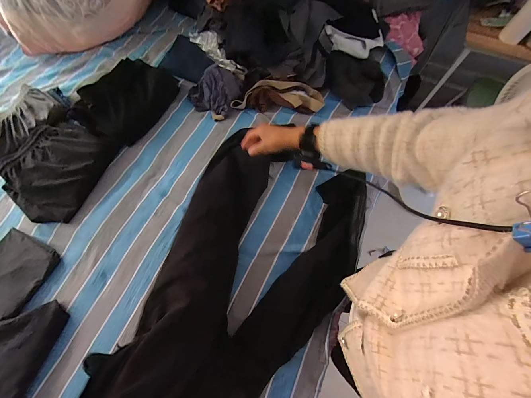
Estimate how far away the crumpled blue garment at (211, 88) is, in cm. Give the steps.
Opposite edges: (223, 68), (197, 111)
Real span ≈ 16.5 cm
Apparent span = √((223 - 197)² + (111 - 68)²) = 50 px
Focal length ≈ 250 px
Depth = focal length × real span / apparent span = 250 × 16.5 / 50 = 82.5 cm
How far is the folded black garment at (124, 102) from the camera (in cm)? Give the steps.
Opposite edges: (149, 65), (95, 134)
Real span ≈ 28.9 cm
Apparent span = √((149 - 95)² + (134 - 65)²) = 88 px
Depth = focal length × real span / apparent span = 250 × 28.9 / 88 = 82.1 cm
